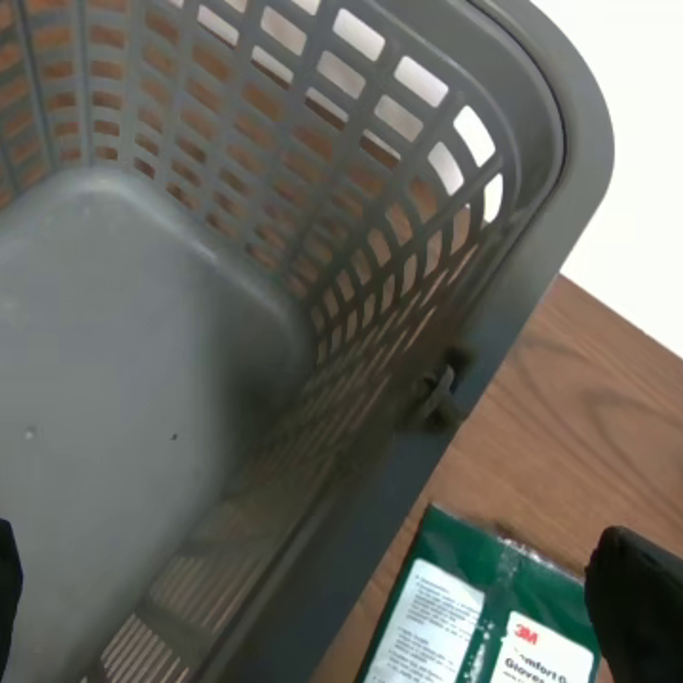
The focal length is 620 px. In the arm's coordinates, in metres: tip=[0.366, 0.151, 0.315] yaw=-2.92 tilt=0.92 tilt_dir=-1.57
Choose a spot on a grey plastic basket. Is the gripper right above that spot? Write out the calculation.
Grey plastic basket: pixel (266, 188)
Spot straight below the gripper: (160, 604)
Gap right in the image ~ 0.033 m
Gap up in the image ~ 0.239 m
Image right, in the arm's axes = (cos(yaw), sin(yaw)) = (cos(-2.92), sin(-2.92)) = (-0.976, -0.220)
Image up, in the arm's axes = (-sin(yaw), cos(yaw)) = (0.220, -0.976)
Move = gap right * image right + gap up * image up = 0.033 * (-0.976, -0.220) + 0.239 * (0.220, -0.976) = (0.020, -0.241) m
Goal = tip + move = (0.366, 0.151) + (0.020, -0.241) = (0.386, -0.090) m
Length of the move = sqrt(0.020**2 + (-0.241)**2) = 0.242 m
Lined up (within 0.02 m)? 0.242 >= 0.02, so no
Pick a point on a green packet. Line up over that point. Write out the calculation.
Green packet: pixel (484, 623)
Spot straight below the gripper: (160, 604)
Gap right in the image ~ 0.207 m
Gap up in the image ~ -0.008 m
Image right, in the arm's axes = (cos(yaw), sin(yaw)) = (cos(-2.92), sin(-2.92)) = (-0.976, -0.220)
Image up, in the arm's axes = (-sin(yaw), cos(yaw)) = (0.220, -0.976)
Move = gap right * image right + gap up * image up = 0.207 * (-0.976, -0.220) + (-0.008) * (0.220, -0.976) = (-0.204, -0.038) m
Goal = tip + move = (0.366, 0.151) + (-0.204, -0.038) = (0.162, 0.113) m
Length of the move = sqrt((-0.204)**2 + (-0.038)**2) = 0.208 m
Lined up before the move (within 0.02 m)? 0.208 >= 0.02, so no
